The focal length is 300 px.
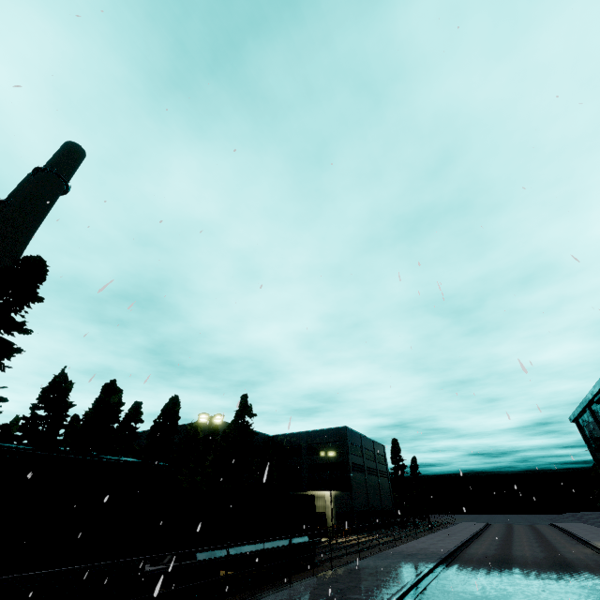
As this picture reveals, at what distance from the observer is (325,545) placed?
2991cm

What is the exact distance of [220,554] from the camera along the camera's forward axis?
14188 mm

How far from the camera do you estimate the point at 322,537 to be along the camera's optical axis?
1442 inches

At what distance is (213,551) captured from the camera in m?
14.0

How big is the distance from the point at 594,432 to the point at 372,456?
120 feet

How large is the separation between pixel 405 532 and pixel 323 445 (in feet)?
55.7

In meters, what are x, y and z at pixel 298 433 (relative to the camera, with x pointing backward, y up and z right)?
(-57.56, -25.63, -0.27)

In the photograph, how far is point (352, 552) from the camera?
25391mm

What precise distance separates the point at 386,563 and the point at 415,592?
730 centimetres

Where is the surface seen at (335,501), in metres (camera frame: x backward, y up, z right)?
(-42.78, -28.68, 5.01)

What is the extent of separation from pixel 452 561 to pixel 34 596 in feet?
90.1

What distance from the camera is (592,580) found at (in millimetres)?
17047

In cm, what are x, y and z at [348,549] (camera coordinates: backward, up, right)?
(-2794, -2327, 450)

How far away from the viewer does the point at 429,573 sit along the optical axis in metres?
18.8

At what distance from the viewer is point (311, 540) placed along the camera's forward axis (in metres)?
20.5

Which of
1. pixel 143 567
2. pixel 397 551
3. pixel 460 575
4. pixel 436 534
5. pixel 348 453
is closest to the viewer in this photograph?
pixel 143 567

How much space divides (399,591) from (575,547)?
3005 cm

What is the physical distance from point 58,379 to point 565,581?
51.0m

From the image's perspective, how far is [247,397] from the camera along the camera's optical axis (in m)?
36.0

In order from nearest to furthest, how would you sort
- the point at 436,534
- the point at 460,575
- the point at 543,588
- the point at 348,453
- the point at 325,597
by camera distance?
the point at 325,597
the point at 543,588
the point at 460,575
the point at 436,534
the point at 348,453

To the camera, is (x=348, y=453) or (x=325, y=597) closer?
(x=325, y=597)

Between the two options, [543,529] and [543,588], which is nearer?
[543,588]
